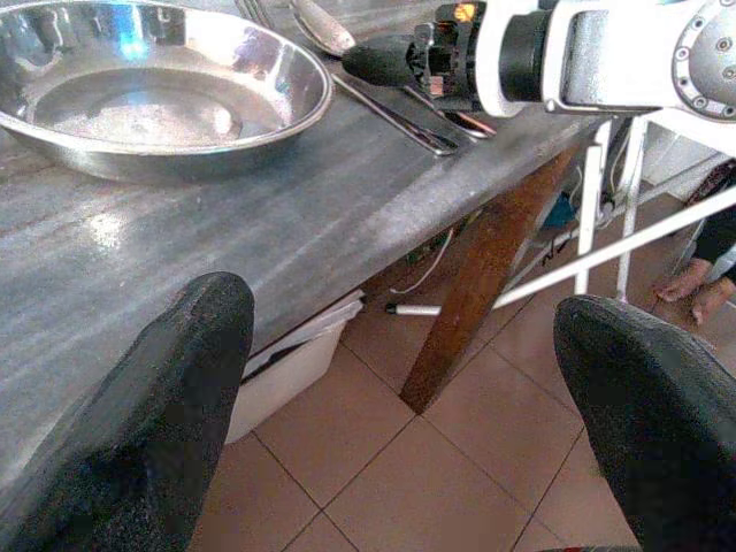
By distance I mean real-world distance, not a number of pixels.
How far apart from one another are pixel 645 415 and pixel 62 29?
286 millimetres

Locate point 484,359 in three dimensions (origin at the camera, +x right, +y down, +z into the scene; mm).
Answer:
(265, 196, 1083)

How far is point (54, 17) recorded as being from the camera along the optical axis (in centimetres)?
22.3

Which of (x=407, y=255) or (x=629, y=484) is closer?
(x=629, y=484)

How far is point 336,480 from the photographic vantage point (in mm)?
828

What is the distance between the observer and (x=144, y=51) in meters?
0.250

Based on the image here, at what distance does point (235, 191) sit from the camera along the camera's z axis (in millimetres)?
204

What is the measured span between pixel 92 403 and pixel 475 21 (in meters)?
0.251

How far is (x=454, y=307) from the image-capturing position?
2.417 ft

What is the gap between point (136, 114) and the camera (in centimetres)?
22.6

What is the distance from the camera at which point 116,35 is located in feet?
0.797

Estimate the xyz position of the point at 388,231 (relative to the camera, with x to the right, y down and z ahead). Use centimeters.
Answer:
(0.8, -2.0, 21.1)

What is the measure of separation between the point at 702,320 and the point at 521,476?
33.52 inches

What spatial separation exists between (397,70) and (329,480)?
737 mm

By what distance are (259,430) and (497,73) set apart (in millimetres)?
776

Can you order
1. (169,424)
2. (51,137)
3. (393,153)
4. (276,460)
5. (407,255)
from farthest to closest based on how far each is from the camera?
(276,460)
(393,153)
(407,255)
(51,137)
(169,424)

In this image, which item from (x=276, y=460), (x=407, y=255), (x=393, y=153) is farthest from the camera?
(x=276, y=460)

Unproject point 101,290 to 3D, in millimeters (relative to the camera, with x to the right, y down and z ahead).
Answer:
(-90, 5, 154)

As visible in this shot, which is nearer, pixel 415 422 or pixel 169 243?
pixel 169 243

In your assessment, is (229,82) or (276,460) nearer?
(229,82)

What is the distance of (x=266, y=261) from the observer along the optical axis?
18.0cm

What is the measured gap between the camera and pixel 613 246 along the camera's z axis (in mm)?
789

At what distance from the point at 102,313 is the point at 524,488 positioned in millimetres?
926
